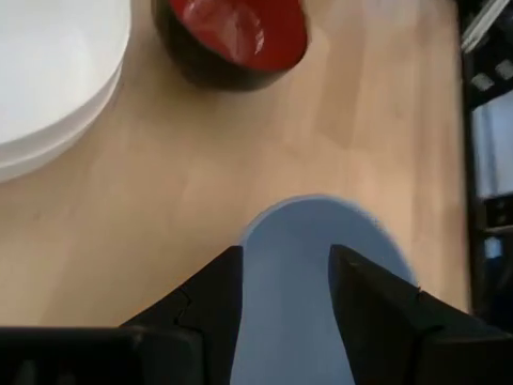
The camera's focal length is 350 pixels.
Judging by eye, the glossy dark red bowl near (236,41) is 26 cm from the camera.
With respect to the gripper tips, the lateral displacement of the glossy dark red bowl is 2 cm to the left.
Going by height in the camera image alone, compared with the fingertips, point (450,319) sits lower.
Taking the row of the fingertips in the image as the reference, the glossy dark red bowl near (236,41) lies above it.
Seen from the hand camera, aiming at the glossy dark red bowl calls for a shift up.
